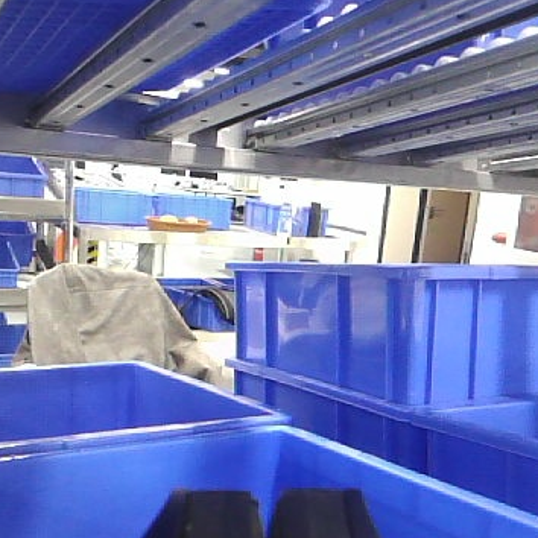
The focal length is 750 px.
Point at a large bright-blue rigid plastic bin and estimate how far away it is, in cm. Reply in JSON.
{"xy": [411, 335], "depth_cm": 81.3}
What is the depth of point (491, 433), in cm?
70.6
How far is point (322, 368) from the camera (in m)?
0.957
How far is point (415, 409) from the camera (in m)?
0.806
